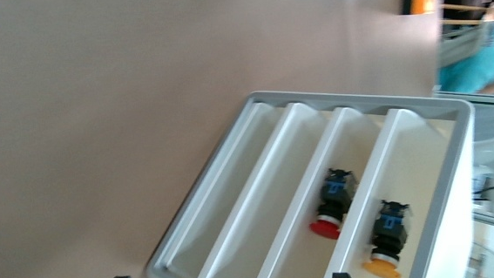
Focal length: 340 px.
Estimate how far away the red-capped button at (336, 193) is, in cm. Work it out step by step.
Real size ≈ 7.8 cm
Edges: (323, 236), (344, 171)
Size in pixels = √((344 - 323)² + (236 - 171)²) = 68 px
Distance from the camera = focal length · real size / size in pixels = 340 · 7.8 / 68 = 39.0 cm
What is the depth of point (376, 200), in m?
0.328
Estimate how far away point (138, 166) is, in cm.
37.0
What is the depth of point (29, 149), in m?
0.284
